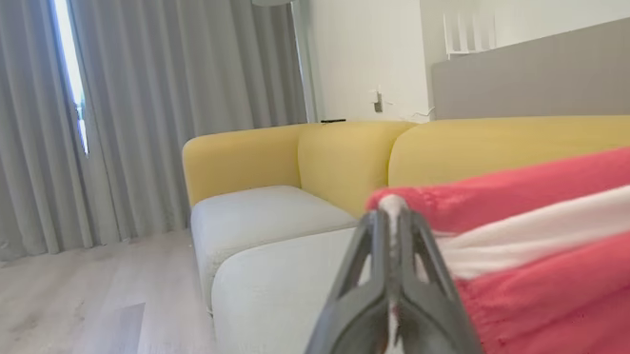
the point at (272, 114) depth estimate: 12 ft
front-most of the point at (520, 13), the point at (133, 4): The point at (520, 13)
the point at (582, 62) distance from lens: 4 ft
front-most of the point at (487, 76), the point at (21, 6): The point at (487, 76)
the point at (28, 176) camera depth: 11 ft
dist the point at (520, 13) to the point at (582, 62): 2 ft
